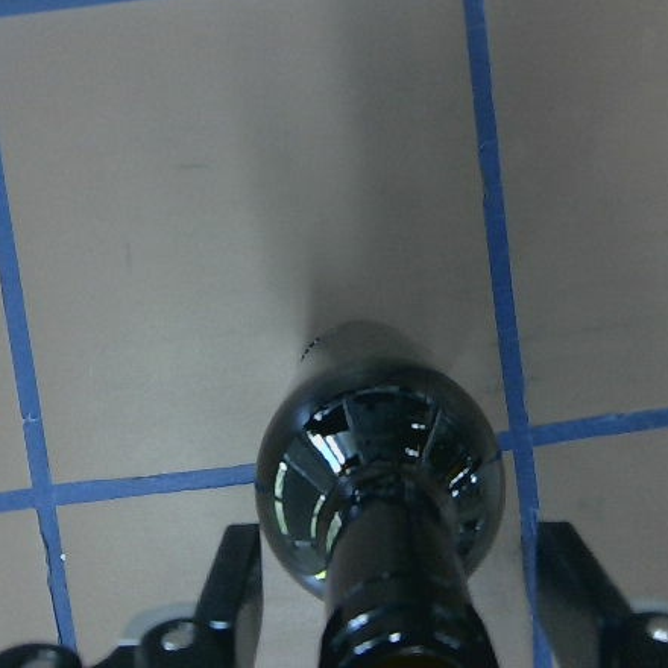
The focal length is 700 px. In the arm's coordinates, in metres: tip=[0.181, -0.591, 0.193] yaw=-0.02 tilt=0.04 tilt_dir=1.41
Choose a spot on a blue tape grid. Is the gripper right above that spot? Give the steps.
Blue tape grid: at (46, 494)
Spot straight below the gripper: (365, 394)
Error right in the image ≈ -0.162 m
Error up in the image ≈ -0.049 m
Image right, in the arm's axes = (cos(yaw), sin(yaw)) = (cos(-0.02), sin(-0.02)) = (1.000, -0.020)
Image up, in the arm's axes = (-sin(yaw), cos(yaw)) = (0.020, 1.000)
Move = error right × image right + error up × image up = -0.162 × (1.000, -0.020) + (-0.049) × (0.020, 1.000) = (-0.163, -0.046) m
New position = tip + move = (0.181, -0.591) + (-0.163, -0.046) = (0.018, -0.637) m
Distance to move = √((-0.163)² + (-0.046)²) = 0.169 m
Lined up (within 0.02 m)? 0.169 ≥ 0.02, so no
